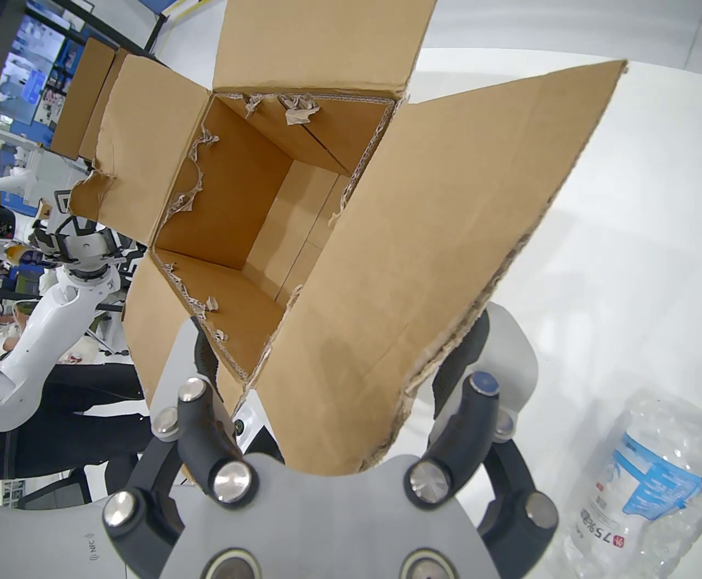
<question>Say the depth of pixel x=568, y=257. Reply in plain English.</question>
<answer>From where the picture was taken, pixel x=568, y=257 is about 23 cm away.</answer>
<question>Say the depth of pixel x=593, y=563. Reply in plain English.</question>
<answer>From where the picture was taken, pixel x=593, y=563 is about 16 cm away.</answer>
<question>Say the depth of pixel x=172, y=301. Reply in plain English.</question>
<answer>From where the picture was taken, pixel x=172, y=301 is about 29 cm away.</answer>
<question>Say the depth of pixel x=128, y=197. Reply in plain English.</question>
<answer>From where the picture was taken, pixel x=128, y=197 is about 36 cm away.</answer>
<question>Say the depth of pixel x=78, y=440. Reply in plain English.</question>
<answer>From where the picture was taken, pixel x=78, y=440 is about 72 cm away.</answer>
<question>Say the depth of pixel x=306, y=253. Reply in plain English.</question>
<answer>From where the picture was taken, pixel x=306, y=253 is about 41 cm away.</answer>
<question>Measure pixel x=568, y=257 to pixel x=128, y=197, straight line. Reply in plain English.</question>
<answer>In the real scene, pixel x=568, y=257 and pixel x=128, y=197 are separated by 53 cm, point to point.</answer>
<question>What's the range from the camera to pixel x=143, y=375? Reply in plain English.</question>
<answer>Judging by eye, pixel x=143, y=375 is 30 cm from the camera.</answer>
